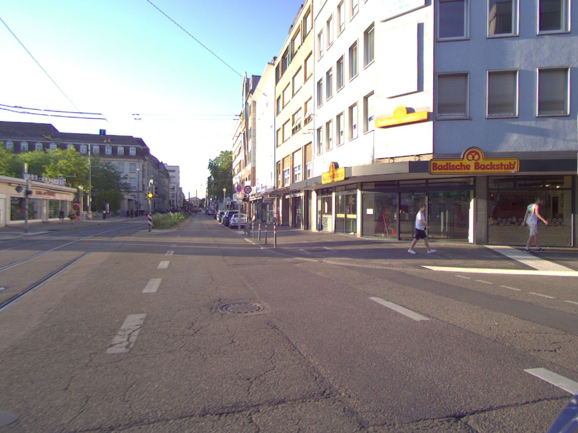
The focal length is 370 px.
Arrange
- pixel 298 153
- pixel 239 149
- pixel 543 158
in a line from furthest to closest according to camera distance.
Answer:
pixel 239 149 > pixel 298 153 > pixel 543 158

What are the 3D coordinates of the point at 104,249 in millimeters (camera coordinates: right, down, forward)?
(-6960, 1191, 13935)

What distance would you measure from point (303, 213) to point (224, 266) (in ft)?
61.2

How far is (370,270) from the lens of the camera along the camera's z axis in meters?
9.54

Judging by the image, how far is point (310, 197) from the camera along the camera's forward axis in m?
27.7

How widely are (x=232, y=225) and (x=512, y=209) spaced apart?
71.2 feet

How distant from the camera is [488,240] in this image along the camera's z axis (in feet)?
46.9

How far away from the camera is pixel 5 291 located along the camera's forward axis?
6.97m

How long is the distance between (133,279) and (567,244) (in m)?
15.2

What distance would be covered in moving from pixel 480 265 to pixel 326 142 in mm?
14127

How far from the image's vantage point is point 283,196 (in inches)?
1384

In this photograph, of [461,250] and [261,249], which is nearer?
[461,250]

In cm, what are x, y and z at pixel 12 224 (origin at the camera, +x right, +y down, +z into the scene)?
(-2348, 63, 3140)

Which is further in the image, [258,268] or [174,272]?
[258,268]

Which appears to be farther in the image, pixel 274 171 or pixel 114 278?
pixel 274 171

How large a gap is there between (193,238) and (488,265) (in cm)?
1432

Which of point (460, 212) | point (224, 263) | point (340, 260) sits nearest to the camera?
point (224, 263)

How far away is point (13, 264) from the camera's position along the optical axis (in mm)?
10283

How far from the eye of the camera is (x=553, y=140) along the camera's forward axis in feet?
45.4

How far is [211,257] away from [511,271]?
8648 mm

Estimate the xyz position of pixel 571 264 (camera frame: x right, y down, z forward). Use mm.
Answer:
(7892, 1305, 10187)

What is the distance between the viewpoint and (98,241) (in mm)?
17173

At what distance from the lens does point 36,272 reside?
8880 millimetres
